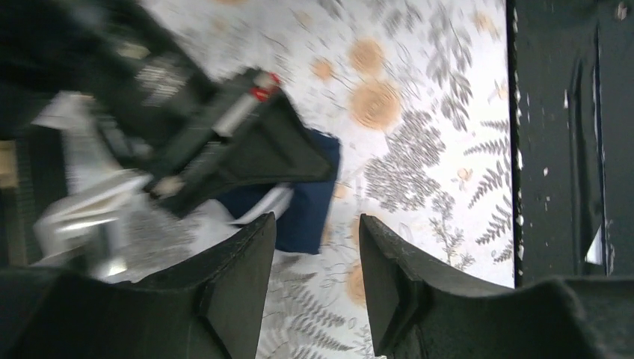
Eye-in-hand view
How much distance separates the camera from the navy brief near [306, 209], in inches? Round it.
roughly 10 inches
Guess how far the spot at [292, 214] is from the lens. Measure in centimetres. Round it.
roughly 26 centimetres
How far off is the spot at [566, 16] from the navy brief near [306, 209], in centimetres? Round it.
roughly 26 centimetres
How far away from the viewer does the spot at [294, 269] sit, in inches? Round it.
roughly 11 inches
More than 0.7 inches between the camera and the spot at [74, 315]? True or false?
true
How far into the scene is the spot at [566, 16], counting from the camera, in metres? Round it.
roughly 0.26 metres
